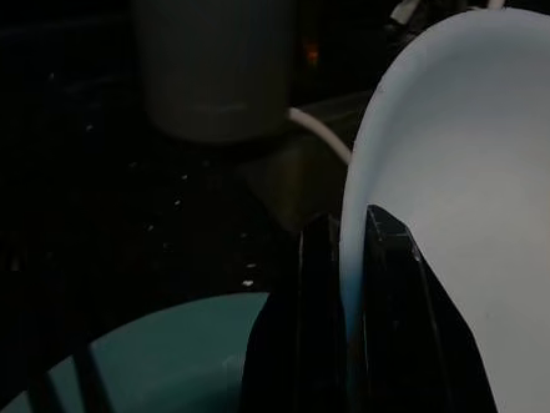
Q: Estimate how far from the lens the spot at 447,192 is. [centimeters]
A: 13.6cm
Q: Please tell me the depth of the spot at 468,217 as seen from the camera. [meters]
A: 0.139m
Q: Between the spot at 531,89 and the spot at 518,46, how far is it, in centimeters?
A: 1.6cm
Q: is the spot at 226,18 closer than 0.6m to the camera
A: yep
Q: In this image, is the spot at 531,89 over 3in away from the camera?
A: yep
